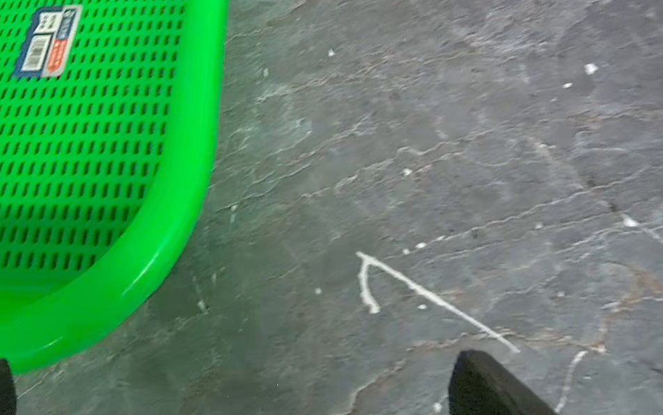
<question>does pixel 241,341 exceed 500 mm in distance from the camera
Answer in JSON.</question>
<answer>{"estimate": false}</answer>
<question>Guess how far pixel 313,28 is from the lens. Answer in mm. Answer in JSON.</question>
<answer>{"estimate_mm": 283}</answer>
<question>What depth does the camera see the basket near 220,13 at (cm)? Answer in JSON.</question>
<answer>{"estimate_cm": 16}</answer>
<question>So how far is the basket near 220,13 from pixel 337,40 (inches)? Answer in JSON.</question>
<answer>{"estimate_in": 5}</answer>
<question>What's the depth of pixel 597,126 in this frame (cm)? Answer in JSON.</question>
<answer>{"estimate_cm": 26}</answer>
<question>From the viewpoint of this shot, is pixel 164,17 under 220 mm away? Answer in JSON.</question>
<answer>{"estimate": false}</answer>
